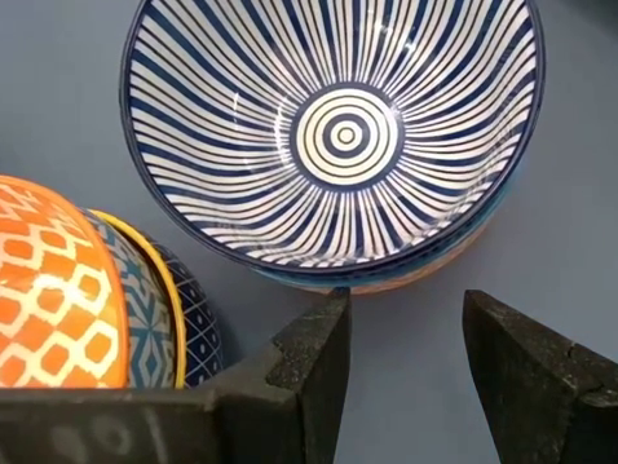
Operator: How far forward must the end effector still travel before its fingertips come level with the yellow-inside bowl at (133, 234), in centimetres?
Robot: Estimated 3.5 cm.
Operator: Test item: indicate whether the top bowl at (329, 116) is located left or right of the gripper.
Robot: Confirmed: left.
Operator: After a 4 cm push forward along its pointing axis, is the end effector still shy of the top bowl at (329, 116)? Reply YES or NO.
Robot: YES
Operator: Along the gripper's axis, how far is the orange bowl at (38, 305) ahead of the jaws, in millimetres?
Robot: Around 44 mm forward.
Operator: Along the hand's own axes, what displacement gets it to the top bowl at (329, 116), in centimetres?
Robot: Measured from the fingertips in the end effector's frame, the top bowl at (329, 116) lies 2.7 cm to the left, 4.1 cm up and 7.7 cm forward.
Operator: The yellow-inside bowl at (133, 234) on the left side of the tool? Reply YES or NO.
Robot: YES
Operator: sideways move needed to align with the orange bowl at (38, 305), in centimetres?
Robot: For the orange bowl at (38, 305): 13.8 cm to the left.
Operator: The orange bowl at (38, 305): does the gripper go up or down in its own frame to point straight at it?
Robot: In the end effector's frame, pointing straight at the orange bowl at (38, 305) requires the gripper to move down.
